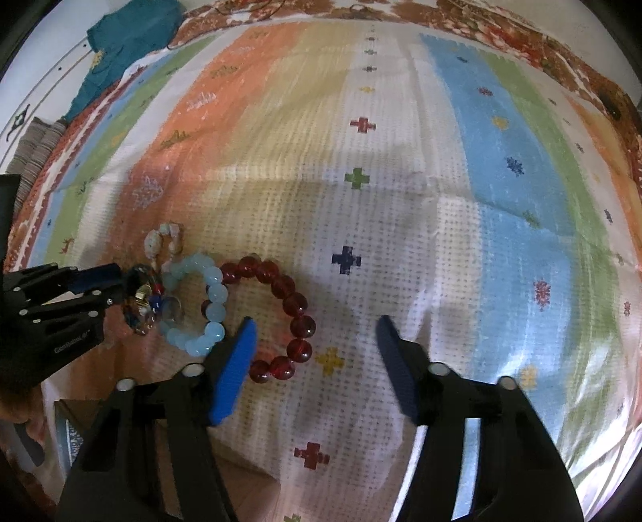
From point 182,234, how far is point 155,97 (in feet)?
0.924

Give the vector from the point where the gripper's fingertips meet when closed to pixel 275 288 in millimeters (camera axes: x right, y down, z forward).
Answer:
(-27, -22, 7)

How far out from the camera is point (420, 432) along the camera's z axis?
10.3 centimetres

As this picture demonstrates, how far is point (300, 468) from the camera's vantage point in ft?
0.343

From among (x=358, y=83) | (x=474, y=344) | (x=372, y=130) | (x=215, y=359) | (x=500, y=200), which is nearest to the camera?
(x=215, y=359)

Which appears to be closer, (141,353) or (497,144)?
(141,353)

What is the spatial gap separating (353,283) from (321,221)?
0.043 m

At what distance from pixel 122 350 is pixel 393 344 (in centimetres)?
19.0

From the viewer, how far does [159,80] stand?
27.1cm

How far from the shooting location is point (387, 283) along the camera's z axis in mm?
133

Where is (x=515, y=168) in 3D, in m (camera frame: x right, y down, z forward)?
(0.171, -0.083, 0.154)

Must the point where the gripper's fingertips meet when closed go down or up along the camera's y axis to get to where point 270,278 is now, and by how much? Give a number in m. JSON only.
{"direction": "up", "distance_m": 0.028}

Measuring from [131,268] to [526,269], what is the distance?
29.1 centimetres

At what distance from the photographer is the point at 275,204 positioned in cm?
15.8

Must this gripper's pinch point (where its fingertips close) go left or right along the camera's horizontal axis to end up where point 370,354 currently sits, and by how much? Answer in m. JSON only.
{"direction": "right", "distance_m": 0.025}

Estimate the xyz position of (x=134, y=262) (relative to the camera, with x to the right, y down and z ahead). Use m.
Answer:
(-0.153, 0.000, 0.160)

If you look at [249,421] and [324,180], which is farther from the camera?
[324,180]

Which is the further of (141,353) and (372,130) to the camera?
(372,130)

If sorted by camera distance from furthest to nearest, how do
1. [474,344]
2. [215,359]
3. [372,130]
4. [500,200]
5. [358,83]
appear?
1. [358,83]
2. [372,130]
3. [500,200]
4. [474,344]
5. [215,359]

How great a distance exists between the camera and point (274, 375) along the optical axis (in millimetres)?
120

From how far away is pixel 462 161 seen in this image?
0.513 ft

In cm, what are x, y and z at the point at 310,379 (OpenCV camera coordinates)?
(-0.5, 6.2, 12.2)

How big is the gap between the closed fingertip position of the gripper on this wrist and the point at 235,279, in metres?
0.061

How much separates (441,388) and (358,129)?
0.595 feet

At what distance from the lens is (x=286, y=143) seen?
174mm

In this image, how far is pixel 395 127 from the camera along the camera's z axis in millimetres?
171

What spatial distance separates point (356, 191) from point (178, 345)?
6.01 inches
